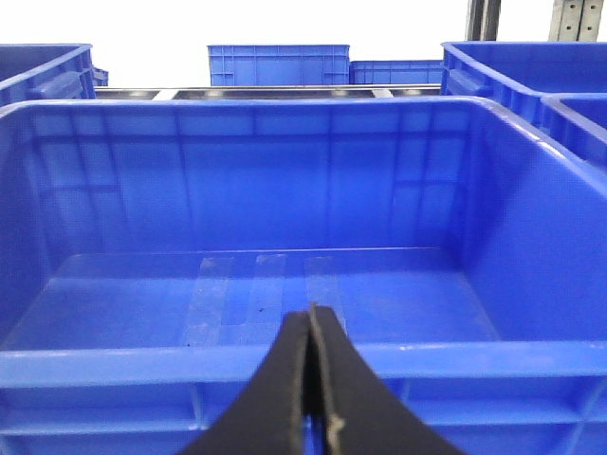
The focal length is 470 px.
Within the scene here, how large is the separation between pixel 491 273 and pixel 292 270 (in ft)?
0.599

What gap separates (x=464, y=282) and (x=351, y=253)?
0.372ft

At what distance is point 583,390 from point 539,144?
0.212 meters

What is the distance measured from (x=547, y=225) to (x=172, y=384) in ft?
0.876

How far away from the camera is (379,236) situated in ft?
1.604

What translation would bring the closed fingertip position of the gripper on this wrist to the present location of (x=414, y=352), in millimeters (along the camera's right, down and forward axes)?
(35, 13, 38)

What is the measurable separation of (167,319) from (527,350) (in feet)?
1.053

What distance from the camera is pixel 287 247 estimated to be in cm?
49.1

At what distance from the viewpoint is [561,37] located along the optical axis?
5.281 feet

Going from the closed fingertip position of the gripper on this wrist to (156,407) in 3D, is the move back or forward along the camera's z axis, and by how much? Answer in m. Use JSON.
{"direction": "forward", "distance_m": 0.046}

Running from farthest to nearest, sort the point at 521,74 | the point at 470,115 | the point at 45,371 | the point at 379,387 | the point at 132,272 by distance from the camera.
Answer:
the point at 521,74, the point at 132,272, the point at 470,115, the point at 45,371, the point at 379,387

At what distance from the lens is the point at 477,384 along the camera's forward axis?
0.517 feet

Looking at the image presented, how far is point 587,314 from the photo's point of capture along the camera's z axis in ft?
0.901

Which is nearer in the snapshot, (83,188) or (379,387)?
(379,387)

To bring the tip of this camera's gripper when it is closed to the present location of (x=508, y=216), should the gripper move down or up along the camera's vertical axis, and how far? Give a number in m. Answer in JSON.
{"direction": "up", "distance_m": 0.032}

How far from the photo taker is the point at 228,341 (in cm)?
38.7

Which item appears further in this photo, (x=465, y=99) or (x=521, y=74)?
(x=521, y=74)

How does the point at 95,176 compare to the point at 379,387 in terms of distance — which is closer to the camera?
the point at 379,387

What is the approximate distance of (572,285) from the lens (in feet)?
0.949

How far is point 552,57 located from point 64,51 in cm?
76.0

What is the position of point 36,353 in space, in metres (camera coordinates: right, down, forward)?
(-0.088, 0.046, 0.158)

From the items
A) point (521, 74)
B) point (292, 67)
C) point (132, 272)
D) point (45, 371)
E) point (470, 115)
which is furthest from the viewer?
point (292, 67)

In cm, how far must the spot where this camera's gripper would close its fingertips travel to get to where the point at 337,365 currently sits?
3.2

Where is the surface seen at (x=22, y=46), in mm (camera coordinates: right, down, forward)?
(-411, -251, 696)

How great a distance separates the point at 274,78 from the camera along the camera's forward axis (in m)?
1.494

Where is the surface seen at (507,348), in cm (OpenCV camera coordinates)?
(6.8, 4.3, 15.5)

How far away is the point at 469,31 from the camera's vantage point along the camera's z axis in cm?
192.2
